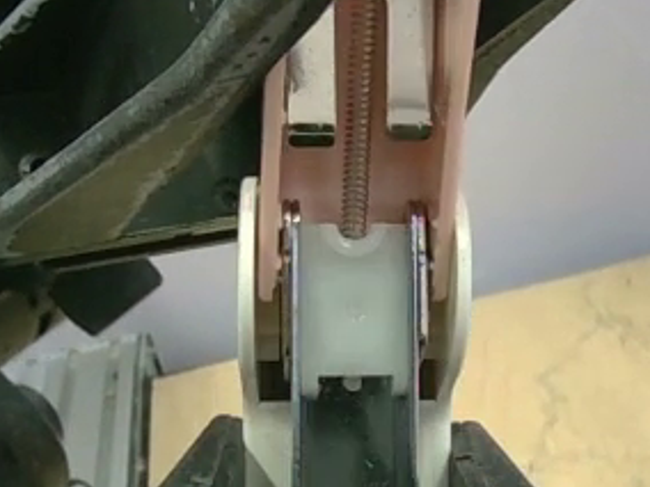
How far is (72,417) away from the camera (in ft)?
1.920

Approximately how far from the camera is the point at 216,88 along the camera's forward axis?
10.2cm

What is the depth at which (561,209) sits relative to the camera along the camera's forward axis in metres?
0.700

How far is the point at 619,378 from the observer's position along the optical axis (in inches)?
19.47

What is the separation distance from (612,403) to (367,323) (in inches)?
15.40

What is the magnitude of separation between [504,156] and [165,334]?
0.847ft

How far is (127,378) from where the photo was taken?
60.2cm

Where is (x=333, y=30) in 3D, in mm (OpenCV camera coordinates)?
(1, -23, 113)

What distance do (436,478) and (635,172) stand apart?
61.8 centimetres

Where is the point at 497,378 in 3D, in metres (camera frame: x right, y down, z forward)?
(0.091, 0.072, 0.518)

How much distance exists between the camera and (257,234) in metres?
0.119

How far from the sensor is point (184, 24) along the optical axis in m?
0.100

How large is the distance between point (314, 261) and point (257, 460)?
0.084 feet

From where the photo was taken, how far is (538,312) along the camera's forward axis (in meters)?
0.567

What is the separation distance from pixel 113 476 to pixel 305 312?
0.439 m

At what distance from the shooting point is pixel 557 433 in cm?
46.9

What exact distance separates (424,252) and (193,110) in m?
0.031

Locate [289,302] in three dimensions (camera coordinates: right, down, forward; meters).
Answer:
(-0.004, 0.007, 0.117)
